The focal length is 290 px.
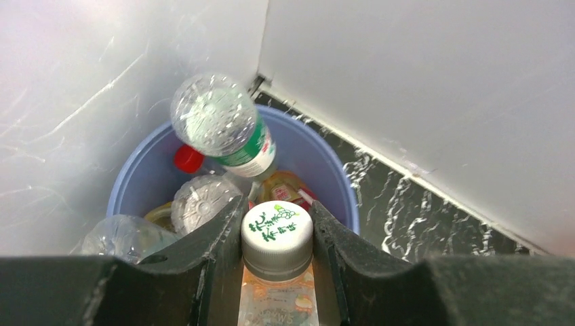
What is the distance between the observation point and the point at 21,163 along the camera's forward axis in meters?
0.218

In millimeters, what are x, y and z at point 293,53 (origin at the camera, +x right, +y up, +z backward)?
(21, 214, -562)

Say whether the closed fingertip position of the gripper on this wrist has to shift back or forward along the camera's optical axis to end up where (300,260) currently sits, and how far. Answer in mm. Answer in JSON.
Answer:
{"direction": "back", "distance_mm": 34}

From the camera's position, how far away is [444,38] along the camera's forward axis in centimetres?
40.5

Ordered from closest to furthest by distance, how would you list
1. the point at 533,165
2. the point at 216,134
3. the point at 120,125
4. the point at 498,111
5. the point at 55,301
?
the point at 55,301 → the point at 216,134 → the point at 120,125 → the point at 498,111 → the point at 533,165

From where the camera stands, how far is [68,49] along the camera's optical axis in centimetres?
20.3

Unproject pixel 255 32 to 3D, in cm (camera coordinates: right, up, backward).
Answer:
(-4.8, 23.4, -51.4)

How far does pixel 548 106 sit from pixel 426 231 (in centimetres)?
31.6

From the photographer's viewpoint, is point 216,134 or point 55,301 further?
point 216,134

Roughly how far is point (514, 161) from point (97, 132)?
0.637 metres

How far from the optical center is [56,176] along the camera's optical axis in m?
0.260

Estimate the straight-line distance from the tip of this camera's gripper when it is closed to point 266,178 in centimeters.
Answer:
23.0

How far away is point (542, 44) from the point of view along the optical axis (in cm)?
35.8

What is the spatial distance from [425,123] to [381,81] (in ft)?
0.397

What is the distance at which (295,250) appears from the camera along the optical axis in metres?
0.111

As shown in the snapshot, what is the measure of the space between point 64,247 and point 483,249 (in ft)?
2.479

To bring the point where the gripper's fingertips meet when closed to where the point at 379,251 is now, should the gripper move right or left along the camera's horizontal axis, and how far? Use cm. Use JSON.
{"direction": "right", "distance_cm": 2.8}

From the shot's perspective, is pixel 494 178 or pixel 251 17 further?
pixel 494 178

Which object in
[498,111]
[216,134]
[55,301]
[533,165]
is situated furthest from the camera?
[533,165]

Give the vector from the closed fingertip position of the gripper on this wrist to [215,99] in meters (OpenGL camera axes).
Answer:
(-0.049, 0.070, -0.076)

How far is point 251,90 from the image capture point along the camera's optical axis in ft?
2.207

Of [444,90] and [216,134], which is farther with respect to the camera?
[444,90]

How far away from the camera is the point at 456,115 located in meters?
0.497

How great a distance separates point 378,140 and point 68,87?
56.5 cm

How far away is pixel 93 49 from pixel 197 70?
180 millimetres

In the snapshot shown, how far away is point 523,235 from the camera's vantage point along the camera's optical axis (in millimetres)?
660

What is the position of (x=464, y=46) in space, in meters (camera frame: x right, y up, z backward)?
(0.252, 0.165, -0.401)
